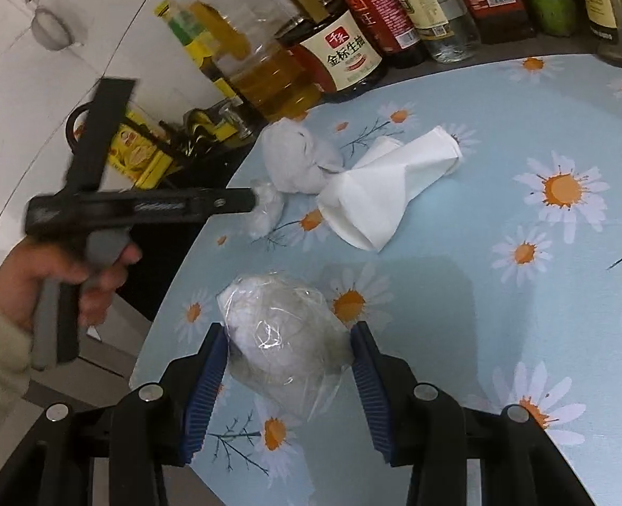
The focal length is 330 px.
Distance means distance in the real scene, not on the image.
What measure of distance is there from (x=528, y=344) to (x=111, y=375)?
37.65 inches

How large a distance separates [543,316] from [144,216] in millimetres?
230

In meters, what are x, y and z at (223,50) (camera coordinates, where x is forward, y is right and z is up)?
(0.368, -0.114, 0.275)

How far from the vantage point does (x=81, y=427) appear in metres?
0.059

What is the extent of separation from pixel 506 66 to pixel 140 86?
77.8 centimetres

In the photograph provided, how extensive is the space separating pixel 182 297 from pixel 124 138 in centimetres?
54.7

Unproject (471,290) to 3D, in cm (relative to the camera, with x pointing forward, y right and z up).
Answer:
(16.6, 9.0, -2.1)

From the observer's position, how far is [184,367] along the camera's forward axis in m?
0.087

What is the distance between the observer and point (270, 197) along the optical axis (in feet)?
0.990

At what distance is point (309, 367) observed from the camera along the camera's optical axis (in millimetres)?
107

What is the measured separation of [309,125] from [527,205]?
292mm

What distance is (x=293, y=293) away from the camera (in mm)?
112

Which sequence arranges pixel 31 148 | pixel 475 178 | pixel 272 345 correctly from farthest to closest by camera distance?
pixel 31 148 > pixel 475 178 > pixel 272 345

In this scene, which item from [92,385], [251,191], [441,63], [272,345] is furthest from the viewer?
[92,385]

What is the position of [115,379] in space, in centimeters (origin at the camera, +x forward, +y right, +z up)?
(75.6, -55.2, -36.7)

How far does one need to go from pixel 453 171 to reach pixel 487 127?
0.061 m

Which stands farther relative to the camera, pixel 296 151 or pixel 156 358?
pixel 156 358

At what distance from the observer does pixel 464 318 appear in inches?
6.33

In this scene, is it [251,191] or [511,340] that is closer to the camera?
[511,340]

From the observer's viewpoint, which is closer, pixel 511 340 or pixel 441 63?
pixel 511 340

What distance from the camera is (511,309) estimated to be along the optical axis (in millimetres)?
146

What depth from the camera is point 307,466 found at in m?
0.163

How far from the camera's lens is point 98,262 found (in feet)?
0.620
